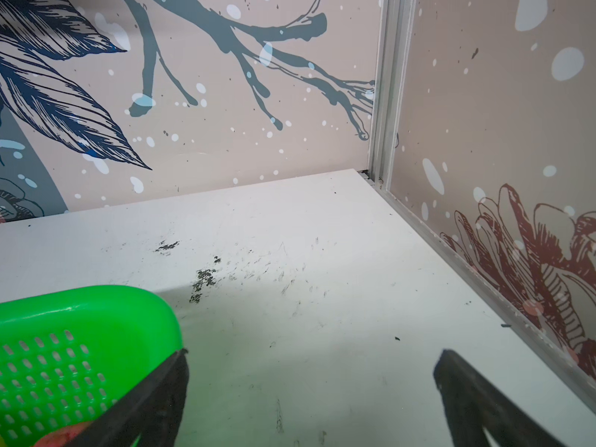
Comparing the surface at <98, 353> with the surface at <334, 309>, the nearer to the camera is the surface at <98, 353>.
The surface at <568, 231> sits 8.4 inches from the camera.
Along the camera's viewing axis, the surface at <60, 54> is 14.2 inches out.
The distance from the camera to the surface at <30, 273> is 13.0 inches.
